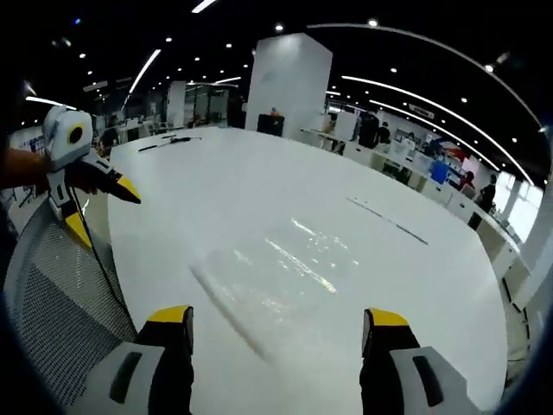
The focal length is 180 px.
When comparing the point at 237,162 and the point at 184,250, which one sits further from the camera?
the point at 237,162

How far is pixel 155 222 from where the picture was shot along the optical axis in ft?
1.02

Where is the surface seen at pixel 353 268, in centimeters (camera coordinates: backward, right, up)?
(-29.0, 13.3, -8.0)

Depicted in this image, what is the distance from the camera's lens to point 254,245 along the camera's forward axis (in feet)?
1.01

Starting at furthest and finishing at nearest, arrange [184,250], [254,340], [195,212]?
[195,212], [184,250], [254,340]

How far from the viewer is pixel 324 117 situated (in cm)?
213.2

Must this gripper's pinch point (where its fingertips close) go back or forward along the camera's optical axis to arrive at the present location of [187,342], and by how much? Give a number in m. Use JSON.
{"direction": "back", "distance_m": 0.057}

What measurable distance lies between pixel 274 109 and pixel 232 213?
2412mm

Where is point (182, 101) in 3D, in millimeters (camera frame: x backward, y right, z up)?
(-4154, -2872, 3689)

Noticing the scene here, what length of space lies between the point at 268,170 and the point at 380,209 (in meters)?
0.40

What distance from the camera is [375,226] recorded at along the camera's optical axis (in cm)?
41.8

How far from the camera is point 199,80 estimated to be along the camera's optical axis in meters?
4.00

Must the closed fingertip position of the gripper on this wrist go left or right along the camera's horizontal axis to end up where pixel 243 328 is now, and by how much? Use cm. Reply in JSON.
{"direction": "left", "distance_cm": 5.0}

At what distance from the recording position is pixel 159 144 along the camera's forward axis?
2.879ft

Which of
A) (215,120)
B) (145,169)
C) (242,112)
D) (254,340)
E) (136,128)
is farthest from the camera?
(215,120)

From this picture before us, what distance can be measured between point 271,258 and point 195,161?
55.2cm

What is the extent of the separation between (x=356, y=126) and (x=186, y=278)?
2379 mm

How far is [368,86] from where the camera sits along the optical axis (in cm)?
348.3

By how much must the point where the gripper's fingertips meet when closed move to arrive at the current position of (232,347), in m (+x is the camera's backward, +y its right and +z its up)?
(-0.036, -0.059, -0.082)

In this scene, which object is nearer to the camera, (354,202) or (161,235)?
(161,235)

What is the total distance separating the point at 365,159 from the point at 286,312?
2151 mm

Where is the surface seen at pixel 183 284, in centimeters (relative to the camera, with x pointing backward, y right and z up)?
(-21.9, -12.8, -8.5)

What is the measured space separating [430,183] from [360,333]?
215.7 cm

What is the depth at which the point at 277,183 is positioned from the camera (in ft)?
1.76

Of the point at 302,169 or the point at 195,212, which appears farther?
the point at 302,169

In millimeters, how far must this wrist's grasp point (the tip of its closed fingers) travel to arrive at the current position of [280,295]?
114

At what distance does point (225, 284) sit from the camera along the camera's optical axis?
0.23 metres
